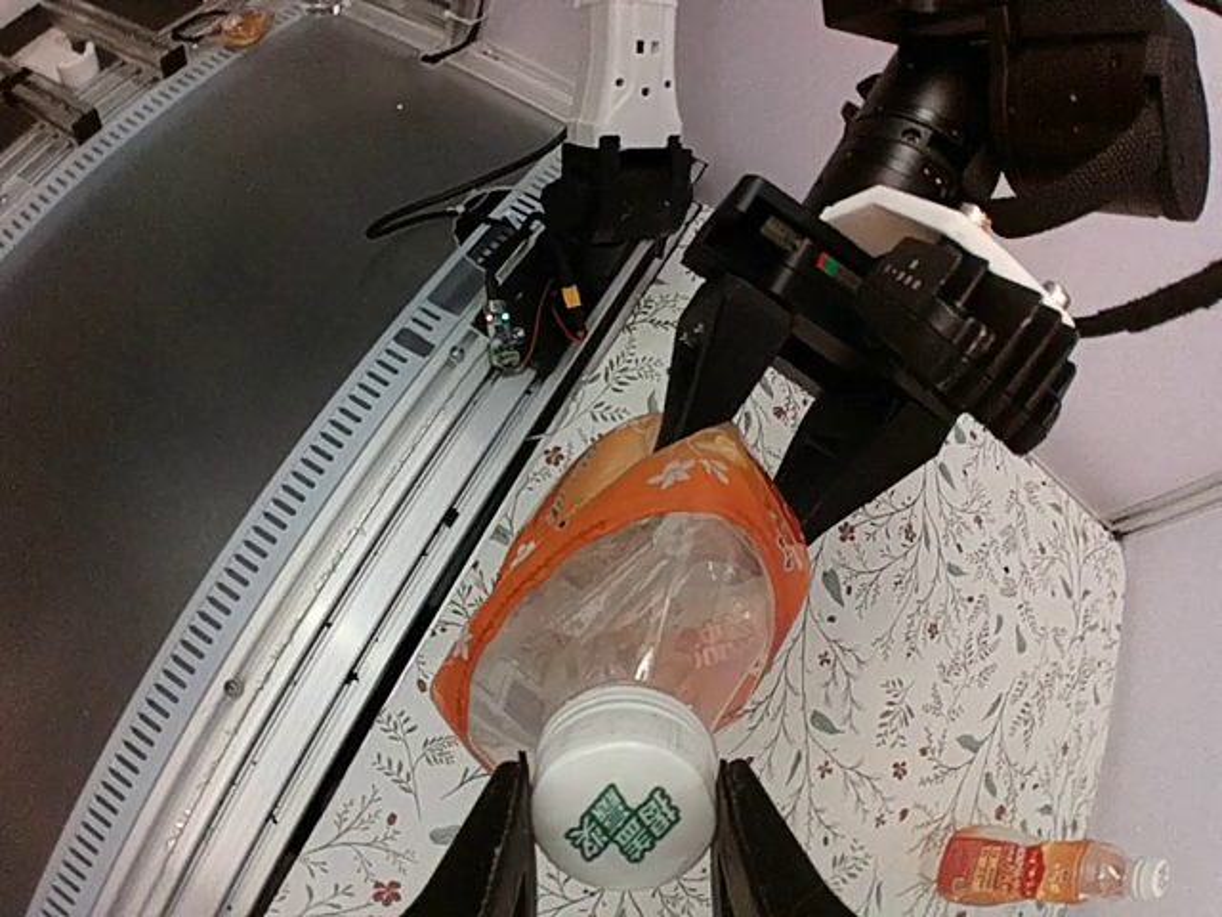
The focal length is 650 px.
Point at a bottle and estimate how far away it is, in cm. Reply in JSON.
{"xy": [642, 606], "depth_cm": 13.1}
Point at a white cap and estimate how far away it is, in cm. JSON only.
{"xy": [625, 778], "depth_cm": 8.6}
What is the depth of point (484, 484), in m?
0.432
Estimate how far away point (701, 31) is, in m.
0.493
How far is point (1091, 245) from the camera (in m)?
0.477
